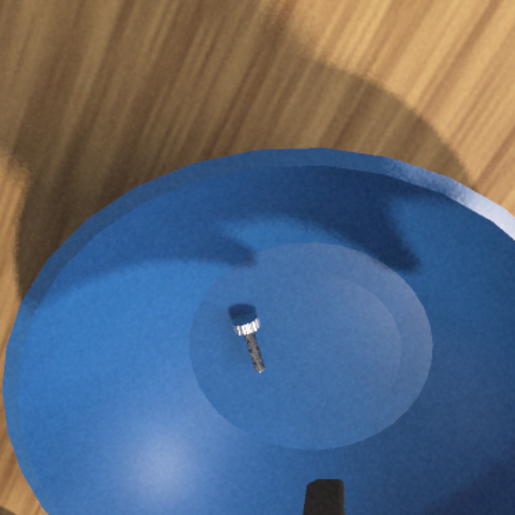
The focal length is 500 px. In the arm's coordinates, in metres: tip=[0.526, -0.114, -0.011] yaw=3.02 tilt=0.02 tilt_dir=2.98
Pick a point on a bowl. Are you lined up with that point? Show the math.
Bowl: at (354, 340)
Going straight down, the gripper lands at: (396, 326)
Offset right in the picture ≈ -0.012 m
Offset up in the picture ≈ -0.004 m
Picture right, in the arm's axes = (cos(yaw), sin(yaw)) = (cos(3.02), sin(3.02)) = (-0.993, 0.121)
Picture up, in the arm's axes = (-sin(yaw), cos(yaw)) = (-0.121, -0.993)
Move = offset right · picture right + offset up · picture up = -0.012 · (-0.993, 0.121) + (-0.004) · (-0.121, -0.993) = (0.012, 0.003) m
Target = tip + move = (0.526, -0.114) + (0.012, 0.003) = (0.538, -0.111) m
Length of the move = √(0.012² + 0.003²) = 0.012 m
Lined up (within 0.02 m)? 0.012 < 0.02, so yes
